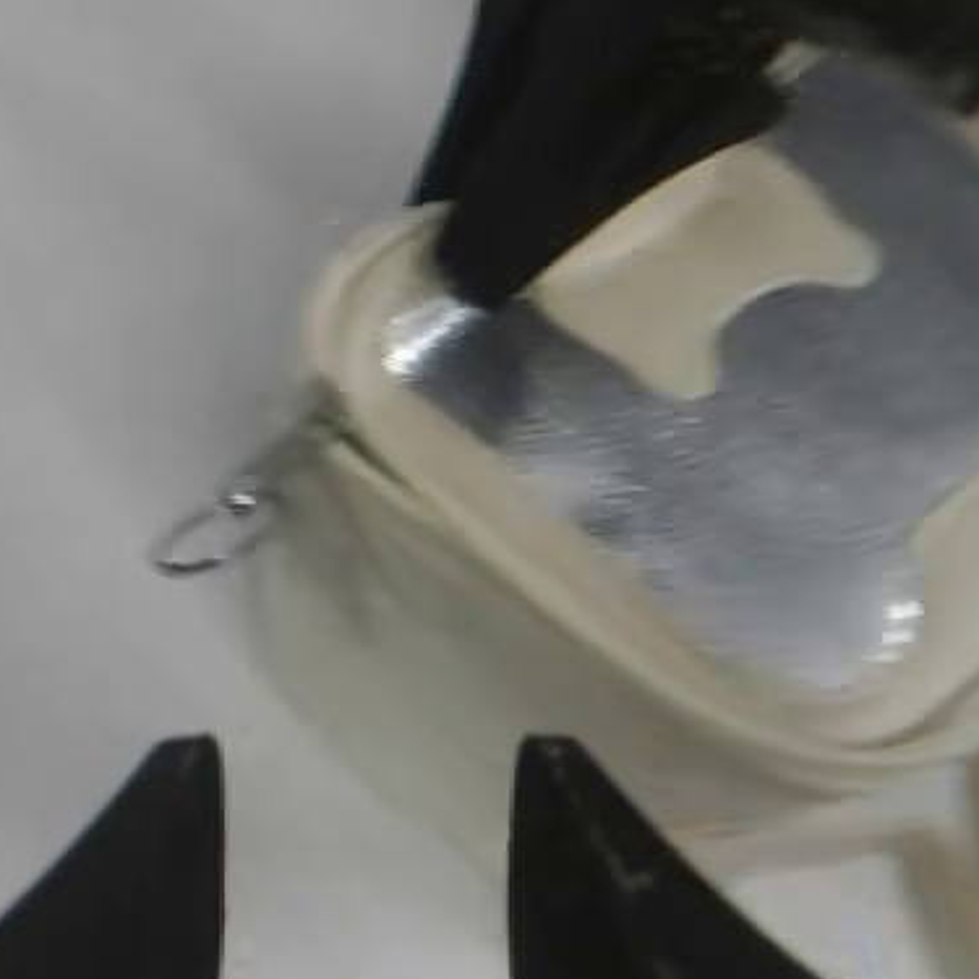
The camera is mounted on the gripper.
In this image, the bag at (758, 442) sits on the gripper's right.
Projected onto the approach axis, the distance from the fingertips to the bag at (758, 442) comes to 5.9 inches.
